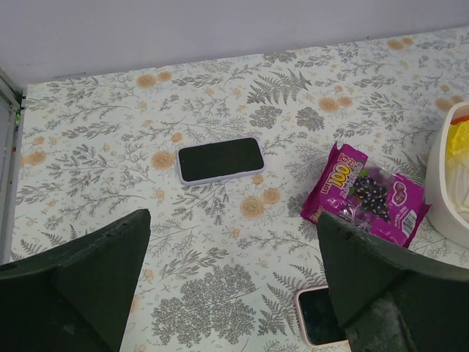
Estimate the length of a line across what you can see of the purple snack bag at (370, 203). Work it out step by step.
Actual size ≈ 16.5 cm
Endpoints: (320, 178), (417, 228)
Apparent size = √((417 − 320)² + (228 − 178)²) = 109 px
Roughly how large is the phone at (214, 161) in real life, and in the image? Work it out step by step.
Actual size ≈ 14.9 cm
Endpoints: (179, 168), (261, 154)
Apparent size = √((261 − 179)² + (168 − 154)²) = 83 px
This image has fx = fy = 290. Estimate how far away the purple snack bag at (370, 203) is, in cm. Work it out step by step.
Distance from the camera = focal length × actual size / apparent size = 290 × 16.5 / 109 = 43.9 cm
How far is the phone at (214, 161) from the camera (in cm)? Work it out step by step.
Distance from the camera = focal length × actual size / apparent size = 290 × 14.9 / 83 = 52.1 cm
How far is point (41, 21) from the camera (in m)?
0.496
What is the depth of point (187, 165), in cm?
50.1
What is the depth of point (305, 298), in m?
0.408
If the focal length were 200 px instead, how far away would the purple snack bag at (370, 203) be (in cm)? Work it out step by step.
Distance from the camera = focal length × actual size / apparent size = 200 × 16.5 / 109 = 30.3 cm
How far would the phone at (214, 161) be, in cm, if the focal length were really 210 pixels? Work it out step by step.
Distance from the camera = focal length × actual size / apparent size = 210 × 14.9 / 83 = 37.7 cm
